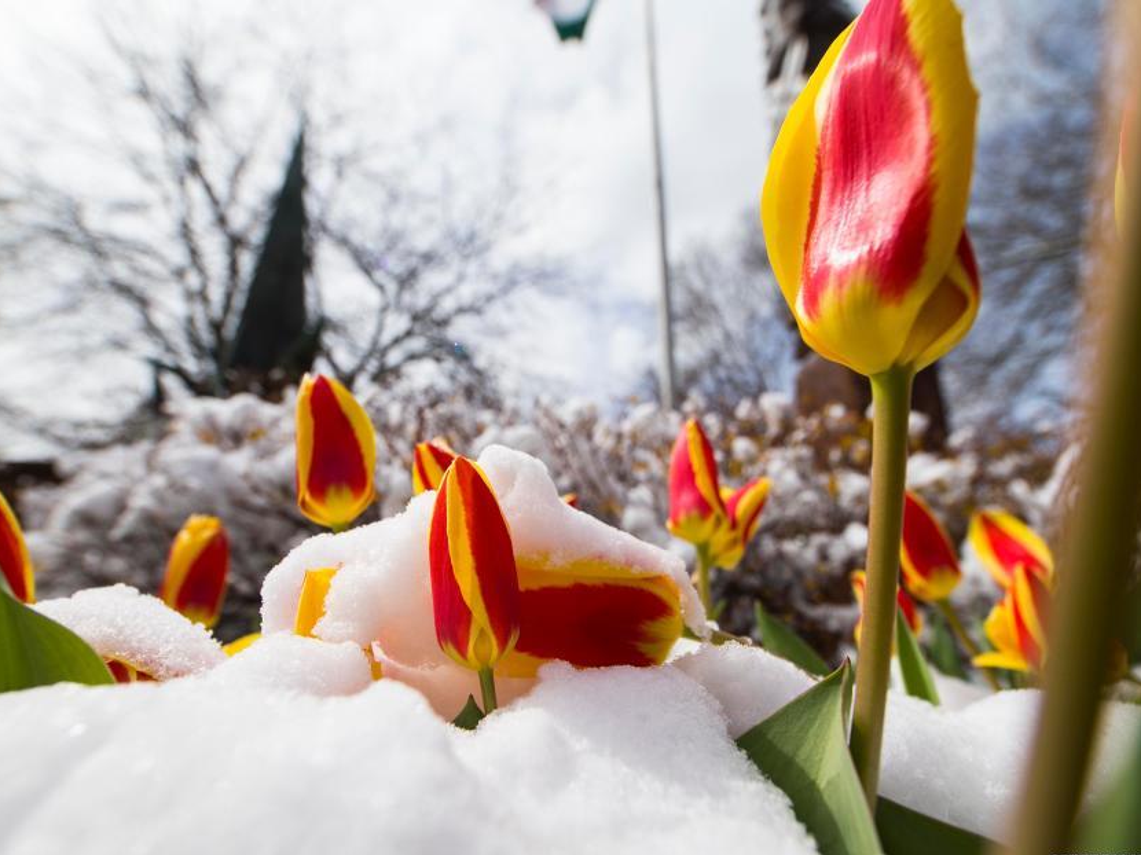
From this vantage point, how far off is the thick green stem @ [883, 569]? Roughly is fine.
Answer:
Estimated at 26 cm.
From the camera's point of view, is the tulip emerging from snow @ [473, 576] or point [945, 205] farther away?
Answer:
The tulip emerging from snow @ [473, 576] is more distant.
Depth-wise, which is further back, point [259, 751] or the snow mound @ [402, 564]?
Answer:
Looks like the snow mound @ [402, 564].
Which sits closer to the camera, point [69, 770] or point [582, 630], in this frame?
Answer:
The closer one is point [69, 770].
